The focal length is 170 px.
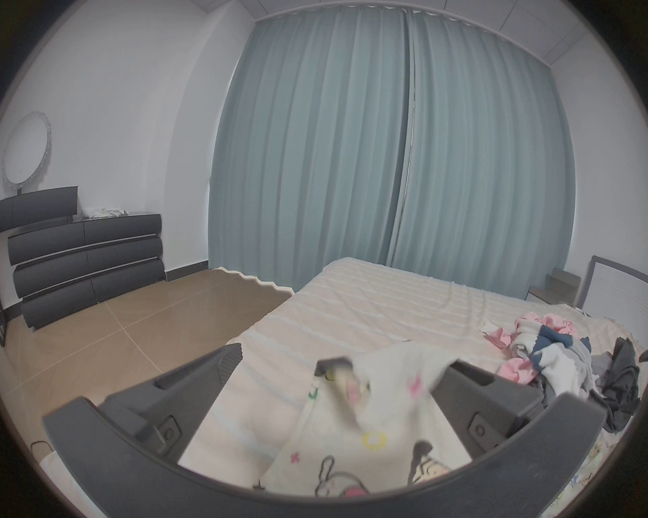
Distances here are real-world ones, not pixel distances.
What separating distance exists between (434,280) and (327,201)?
847 mm

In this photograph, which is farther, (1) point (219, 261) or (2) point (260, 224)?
(1) point (219, 261)

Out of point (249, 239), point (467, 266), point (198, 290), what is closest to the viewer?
point (467, 266)

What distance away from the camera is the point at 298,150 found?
115.9cm

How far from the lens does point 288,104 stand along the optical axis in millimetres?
1079

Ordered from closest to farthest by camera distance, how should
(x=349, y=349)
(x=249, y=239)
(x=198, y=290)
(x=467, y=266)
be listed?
(x=349, y=349)
(x=467, y=266)
(x=198, y=290)
(x=249, y=239)

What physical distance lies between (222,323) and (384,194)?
127.8 centimetres

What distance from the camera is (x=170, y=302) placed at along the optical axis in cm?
93.3

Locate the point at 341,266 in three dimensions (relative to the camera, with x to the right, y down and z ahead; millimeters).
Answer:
(90, 39, 842)

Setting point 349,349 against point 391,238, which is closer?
point 349,349

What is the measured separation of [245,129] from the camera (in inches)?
47.06

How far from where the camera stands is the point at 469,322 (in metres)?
0.430

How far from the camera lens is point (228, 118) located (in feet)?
3.917

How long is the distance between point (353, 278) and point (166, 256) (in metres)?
1.483

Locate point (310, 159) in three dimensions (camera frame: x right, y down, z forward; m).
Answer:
(-0.090, -0.718, 1.155)

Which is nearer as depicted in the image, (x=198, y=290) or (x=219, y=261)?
(x=198, y=290)

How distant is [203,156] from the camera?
1.211 meters

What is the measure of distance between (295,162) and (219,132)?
864 mm

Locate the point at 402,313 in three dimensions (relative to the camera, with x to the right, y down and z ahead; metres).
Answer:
(0.231, 0.158, 0.470)

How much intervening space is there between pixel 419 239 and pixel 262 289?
1.265 metres

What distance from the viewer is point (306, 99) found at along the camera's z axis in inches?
40.89

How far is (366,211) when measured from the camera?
44.08 inches

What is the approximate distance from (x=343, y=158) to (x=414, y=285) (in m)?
0.926
